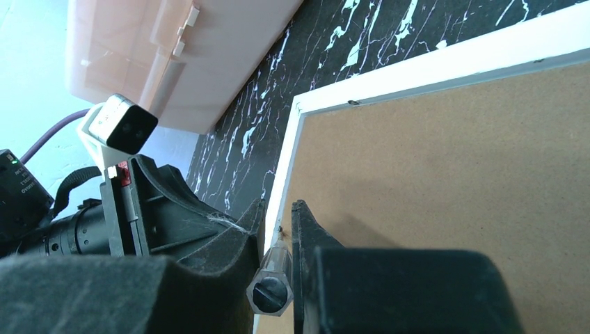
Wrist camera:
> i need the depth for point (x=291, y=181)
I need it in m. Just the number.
0.229
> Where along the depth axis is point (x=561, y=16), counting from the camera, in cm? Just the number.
10.7
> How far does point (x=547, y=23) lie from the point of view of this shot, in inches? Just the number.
4.3
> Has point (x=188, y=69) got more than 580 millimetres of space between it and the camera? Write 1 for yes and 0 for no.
0
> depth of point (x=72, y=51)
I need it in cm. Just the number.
36.5
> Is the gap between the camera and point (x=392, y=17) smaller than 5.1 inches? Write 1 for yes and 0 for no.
0
